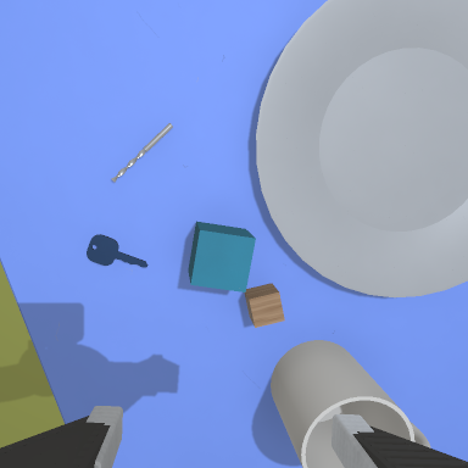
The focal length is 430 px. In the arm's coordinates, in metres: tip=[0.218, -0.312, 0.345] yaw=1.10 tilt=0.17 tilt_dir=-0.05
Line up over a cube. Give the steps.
Cube: pixel (221, 257)
Where the gripper would land: (186, 241)
Error right in the picture ~ 0.024 m
Error up in the picture ~ -0.003 m
Picture right, in the arm's axes = (cos(yaw), sin(yaw)) = (cos(1.10), sin(1.10)) = (0.454, 0.891)
Picture up, in the arm's axes = (-sin(yaw), cos(yaw)) = (-0.891, 0.454)
Move = error right * picture right + error up * picture up = 0.024 * (0.454, 0.891) + (-0.003) * (-0.891, 0.454) = (0.014, 0.020) m
Goal = tip + move = (0.218, -0.312) + (0.014, 0.020) = (0.232, -0.292) m
Distance to move = sqrt(0.014**2 + 0.020**2) = 0.024 m
Lined up already (within 0.02 m)? 0.024 >= 0.02, so no
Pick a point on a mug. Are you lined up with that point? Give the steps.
Mug: pixel (327, 386)
Where the gripper would land: (186, 241)
Error right in the picture ~ 0.103 m
Error up in the picture ~ -0.090 m
Picture right, in the arm's axes = (cos(yaw), sin(yaw)) = (cos(1.10), sin(1.10)) = (0.454, 0.891)
Picture up, in the arm's axes = (-sin(yaw), cos(yaw)) = (-0.891, 0.454)
Move = error right * picture right + error up * picture up = 0.103 * (0.454, 0.891) + (-0.090) * (-0.891, 0.454) = (0.127, 0.051) m
Goal = tip + move = (0.218, -0.312) + (0.127, 0.051) = (0.345, -0.261) m
Distance to move = sqrt(0.127**2 + 0.051**2) = 0.137 m
Lined up (within 0.02 m)? 0.137 >= 0.02, so no
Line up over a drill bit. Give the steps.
Drill bit: pixel (144, 150)
Where the gripper would land: (186, 241)
Error right in the picture ~ -0.037 m
Error up in the picture ~ 0.073 m
Picture right, in the arm's axes = (cos(yaw), sin(yaw)) = (cos(1.10), sin(1.10)) = (0.454, 0.891)
Picture up, in the arm's axes = (-sin(yaw), cos(yaw)) = (-0.891, 0.454)
Move = error right * picture right + error up * picture up = -0.037 * (0.454, 0.891) + 0.073 * (-0.891, 0.454) = (-0.082, 0.000) m
Goal = tip + move = (0.218, -0.312) + (-0.082, 0.000) = (0.136, -0.312) m
Distance to move = sqrt((-0.082)**2 + 0.000**2) = 0.082 m
Lined up already (within 0.02 m)? 0.082 >= 0.02, so no
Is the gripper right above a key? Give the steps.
Key: pixel (109, 252)
Where the gripper would land: (186, 241)
Error right in the picture ~ -0.064 m
Error up in the picture ~ -0.011 m
Picture right, in the arm's axes = (cos(yaw), sin(yaw)) = (cos(1.10), sin(1.10)) = (0.454, 0.891)
Picture up, in the arm's axes = (-sin(yaw), cos(yaw)) = (-0.891, 0.454)
Move = error right * picture right + error up * picture up = -0.064 * (0.454, 0.891) + (-0.011) * (-0.891, 0.454) = (-0.019, -0.062) m
Goal = tip + move = (0.218, -0.312) + (-0.019, -0.062) = (0.199, -0.374) m
Distance to move = sqrt((-0.019)**2 + (-0.062)**2) = 0.065 m
Lined up (within 0.02 m)? 0.065 >= 0.02, so no
